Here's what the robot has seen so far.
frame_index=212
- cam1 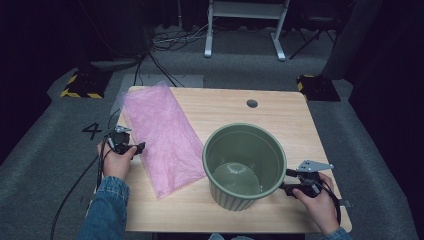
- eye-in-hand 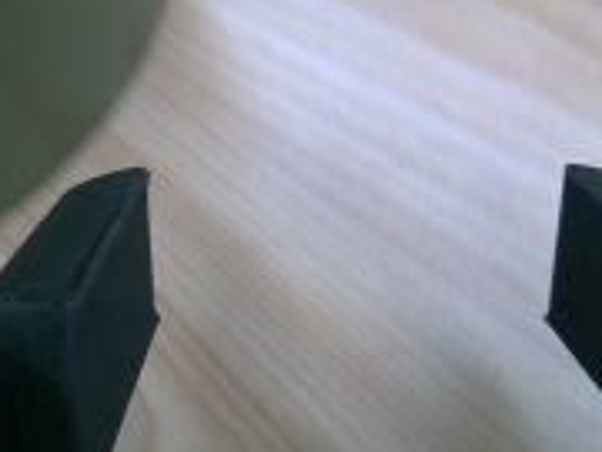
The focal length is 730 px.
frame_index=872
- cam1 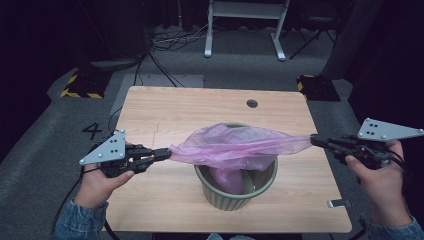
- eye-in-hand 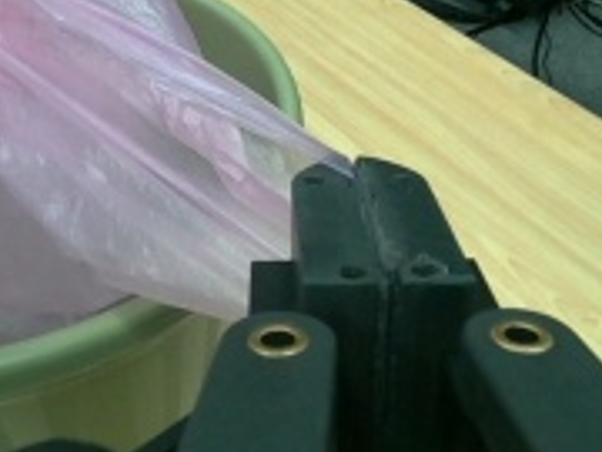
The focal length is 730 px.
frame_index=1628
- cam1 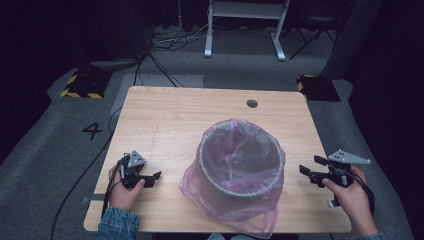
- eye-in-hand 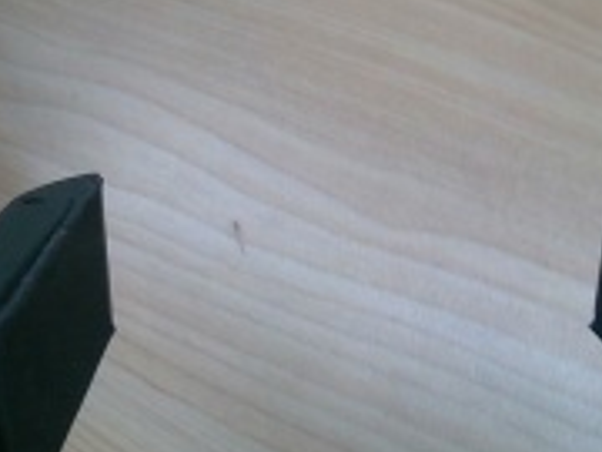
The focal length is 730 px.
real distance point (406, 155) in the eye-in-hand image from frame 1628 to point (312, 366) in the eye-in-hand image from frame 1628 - 0.069 metres
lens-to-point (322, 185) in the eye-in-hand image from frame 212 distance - 0.142 metres
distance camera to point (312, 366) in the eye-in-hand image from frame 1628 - 0.180 metres
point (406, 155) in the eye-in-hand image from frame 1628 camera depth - 0.212 metres
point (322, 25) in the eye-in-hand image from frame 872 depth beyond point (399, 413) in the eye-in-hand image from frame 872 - 0.576 metres
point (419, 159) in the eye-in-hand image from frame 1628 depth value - 0.211 metres
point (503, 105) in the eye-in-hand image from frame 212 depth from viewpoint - 0.147 metres
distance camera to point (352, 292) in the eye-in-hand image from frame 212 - 0.133 metres
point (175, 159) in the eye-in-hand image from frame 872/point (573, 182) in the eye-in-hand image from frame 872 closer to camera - point (175, 159) in the eye-in-hand image from frame 872
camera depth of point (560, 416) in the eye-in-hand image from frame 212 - 0.122 metres
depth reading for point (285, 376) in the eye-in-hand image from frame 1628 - 0.179 metres
